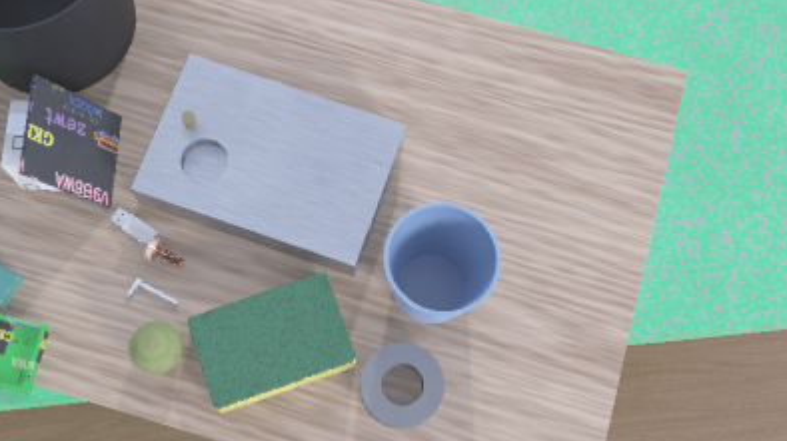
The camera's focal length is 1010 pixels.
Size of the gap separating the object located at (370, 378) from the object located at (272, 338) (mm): 8 millimetres
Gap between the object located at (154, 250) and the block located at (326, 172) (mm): 23 millimetres
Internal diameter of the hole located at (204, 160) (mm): 37 millimetres
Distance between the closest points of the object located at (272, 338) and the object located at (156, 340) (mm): 9 millimetres
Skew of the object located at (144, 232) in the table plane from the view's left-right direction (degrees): 32 deg
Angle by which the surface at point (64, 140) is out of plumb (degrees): 33 deg
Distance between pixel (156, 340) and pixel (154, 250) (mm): 79 millimetres
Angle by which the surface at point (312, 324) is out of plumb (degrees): 90 deg
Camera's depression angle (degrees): 73 deg
